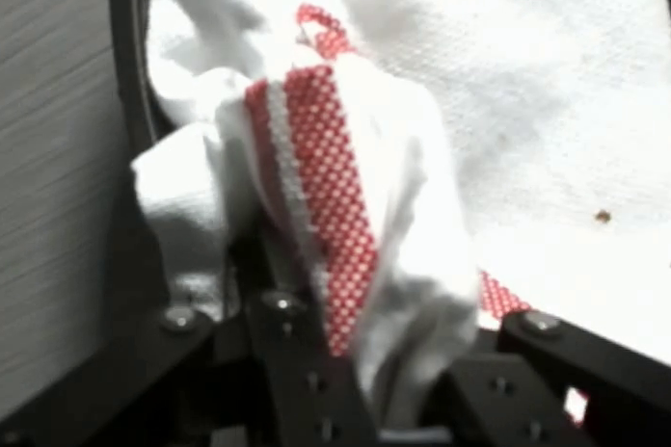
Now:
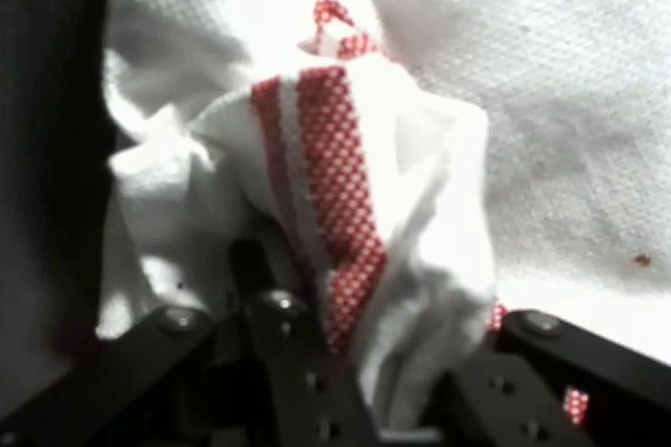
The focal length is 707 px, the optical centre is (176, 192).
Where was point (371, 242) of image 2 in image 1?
moved
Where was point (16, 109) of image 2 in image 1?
hidden
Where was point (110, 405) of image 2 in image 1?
on the gripper
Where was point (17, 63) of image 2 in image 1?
hidden
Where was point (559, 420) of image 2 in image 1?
on the gripper
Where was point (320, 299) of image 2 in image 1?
on the gripper
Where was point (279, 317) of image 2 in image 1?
on the gripper
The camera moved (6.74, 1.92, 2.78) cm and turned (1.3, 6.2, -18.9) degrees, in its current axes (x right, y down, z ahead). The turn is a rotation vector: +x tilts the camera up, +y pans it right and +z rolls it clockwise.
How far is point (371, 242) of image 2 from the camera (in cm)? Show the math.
Match in image 1: it moved, so can't triangulate
Depth ≈ 12.1 cm
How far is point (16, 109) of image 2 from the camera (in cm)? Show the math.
Match in image 1: hidden, so can't triangulate
Depth ≈ 18.9 cm
